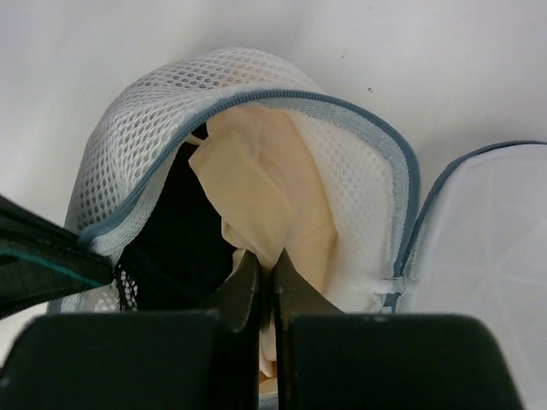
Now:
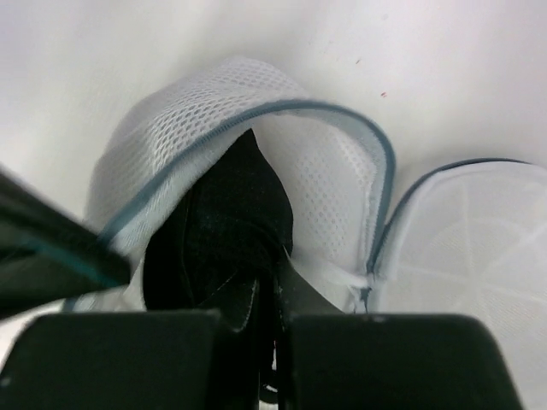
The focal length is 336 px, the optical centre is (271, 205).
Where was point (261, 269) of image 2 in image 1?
on the gripper
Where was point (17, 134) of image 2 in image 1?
[14, 141]
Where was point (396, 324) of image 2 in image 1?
on the gripper
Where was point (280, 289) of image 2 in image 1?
on the gripper
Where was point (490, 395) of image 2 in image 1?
on the gripper
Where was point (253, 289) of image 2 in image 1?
on the gripper
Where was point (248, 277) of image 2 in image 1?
on the gripper
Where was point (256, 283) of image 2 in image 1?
on the gripper
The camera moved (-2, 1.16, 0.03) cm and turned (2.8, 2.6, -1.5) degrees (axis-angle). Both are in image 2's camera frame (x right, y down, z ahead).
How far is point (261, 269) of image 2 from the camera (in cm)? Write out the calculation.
Match in image 1: it moves with the camera, so can't triangulate
Estimated depth ≈ 11.1 cm
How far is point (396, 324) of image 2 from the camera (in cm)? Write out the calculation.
Match in image 1: it moves with the camera, so can't triangulate
Estimated depth ≈ 3.4 cm
